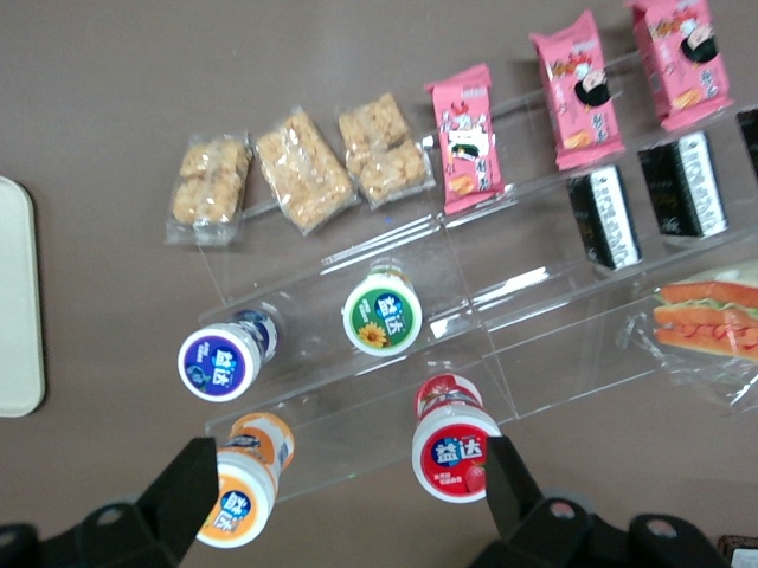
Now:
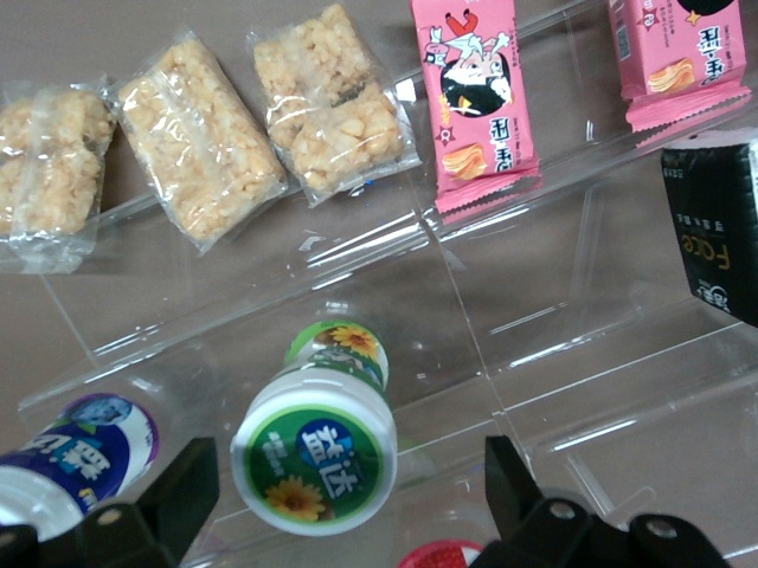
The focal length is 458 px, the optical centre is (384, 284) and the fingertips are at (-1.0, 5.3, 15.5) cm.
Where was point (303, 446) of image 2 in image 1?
[378, 307]
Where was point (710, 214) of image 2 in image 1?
[583, 209]
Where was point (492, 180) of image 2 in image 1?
[477, 195]
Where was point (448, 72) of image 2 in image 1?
[452, 135]
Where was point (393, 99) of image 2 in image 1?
[420, 148]
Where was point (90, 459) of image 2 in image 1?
[257, 332]
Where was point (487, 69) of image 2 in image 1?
[473, 133]
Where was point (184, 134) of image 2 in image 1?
[296, 166]
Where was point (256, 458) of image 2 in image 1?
[355, 313]
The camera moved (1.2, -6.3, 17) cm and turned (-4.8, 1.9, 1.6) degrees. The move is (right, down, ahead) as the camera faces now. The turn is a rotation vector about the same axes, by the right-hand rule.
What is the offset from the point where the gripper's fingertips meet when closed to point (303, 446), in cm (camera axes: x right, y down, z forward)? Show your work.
In image 1: (378, 307)
Lens distortion: small
With the camera's turn undone = (378, 307) rotated by (4.8, -1.9, -1.6) degrees = (363, 269)
Parallax in y = 269 − 446 = -177 px
Pixels from centre = 269 − 284 = -15 px
Depth = (focal length × move down − pixels from centre × move ahead) ÷ parallax = (458 × (-6.3) − (-15) × 17) ÷ (-177) = (-2885.4 − (-255)) ÷ (-177) = -2630.4 ÷ (-177) = 14.9 cm
Right of the camera = (x − centre x) × depth ÷ focal length = (303 − 384) × 14.9 ÷ 458 = -2.6 cm
Down from the camera = (y − centre y) × depth ÷ focal length = (446 − 284) × 14.9 ÷ 458 = 5.3 cm
Offset = (right, down, depth) − fingertips = (-2.6, 5.3, 14.9) − (-1.0, 5.3, 15.5) = (-1.6, 0.0, -0.6) cm
Would closing now pinch that exact spot? yes
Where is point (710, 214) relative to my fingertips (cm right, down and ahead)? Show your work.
In image 1: (583, 209)
Lens distortion: small
With the camera's turn undone = (583, 209) rotated by (4.8, -1.9, -1.6) degrees = (566, 165)
Parallax in x = 566 − 710 = -144 px
Pixels from centre = 566 − 384 = 182 px
Depth = (focal length × move right − pixels from centre × move ahead) ÷ parallax = (458 × 1.2 − 182 × 17) ÷ (-144) = (549.6 − 3094) ÷ (-144) = -2544.4 ÷ (-144) = 17.7 cm
Right of the camera ≈ 12.8 cm
Down from the camera ≈ -2.7 cm
Offset = (right, down, depth) − fingertips = (12.8, -2.7, 17.7) − (-1.0, 5.3, 15.5) = (13.8, -8.0, 2.2) cm
Would closing now pinch that exact spot? no
